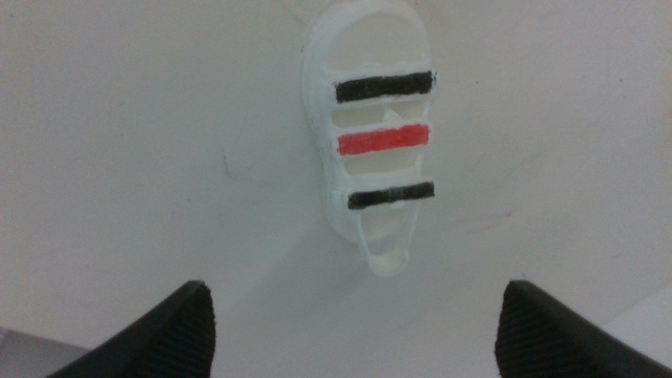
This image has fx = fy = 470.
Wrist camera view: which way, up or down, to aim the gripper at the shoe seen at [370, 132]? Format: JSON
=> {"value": "up"}
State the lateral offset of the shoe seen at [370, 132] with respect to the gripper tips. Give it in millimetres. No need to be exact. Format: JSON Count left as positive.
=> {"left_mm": -6}
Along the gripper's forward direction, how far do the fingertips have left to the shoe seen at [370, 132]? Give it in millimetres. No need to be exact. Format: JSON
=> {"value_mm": 86}
